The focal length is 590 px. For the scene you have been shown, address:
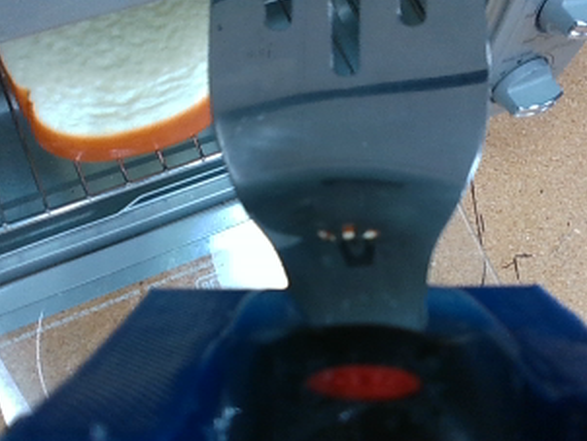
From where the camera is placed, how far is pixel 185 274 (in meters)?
0.34

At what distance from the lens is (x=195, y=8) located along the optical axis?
10.99 inches

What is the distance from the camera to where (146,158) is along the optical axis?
0.28 metres

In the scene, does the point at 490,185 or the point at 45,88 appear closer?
the point at 45,88

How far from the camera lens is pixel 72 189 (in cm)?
26.7

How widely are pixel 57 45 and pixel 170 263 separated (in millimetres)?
125

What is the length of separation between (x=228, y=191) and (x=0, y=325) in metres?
0.13

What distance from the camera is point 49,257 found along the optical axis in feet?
1.00

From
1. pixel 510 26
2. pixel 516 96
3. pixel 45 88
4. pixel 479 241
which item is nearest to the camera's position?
pixel 45 88

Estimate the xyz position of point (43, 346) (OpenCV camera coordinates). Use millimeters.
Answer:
(-152, 77, 367)

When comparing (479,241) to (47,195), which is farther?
(479,241)

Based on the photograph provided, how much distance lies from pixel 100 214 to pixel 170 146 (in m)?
0.06

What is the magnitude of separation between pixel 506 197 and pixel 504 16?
189 millimetres

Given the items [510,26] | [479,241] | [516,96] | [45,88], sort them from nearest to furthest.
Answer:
[45,88]
[510,26]
[516,96]
[479,241]

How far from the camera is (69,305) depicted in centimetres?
31.5

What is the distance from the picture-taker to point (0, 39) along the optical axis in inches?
7.29

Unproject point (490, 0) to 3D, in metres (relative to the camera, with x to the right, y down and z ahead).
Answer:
(0.093, -0.103, 0.280)

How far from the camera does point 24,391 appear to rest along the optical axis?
35.7 centimetres

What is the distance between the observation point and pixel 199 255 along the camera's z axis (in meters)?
0.34

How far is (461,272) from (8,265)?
289 mm

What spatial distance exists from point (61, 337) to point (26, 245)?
0.09 metres

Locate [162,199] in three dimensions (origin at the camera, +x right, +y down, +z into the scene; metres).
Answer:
(-0.070, -0.011, 0.316)

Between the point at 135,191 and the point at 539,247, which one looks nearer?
the point at 135,191
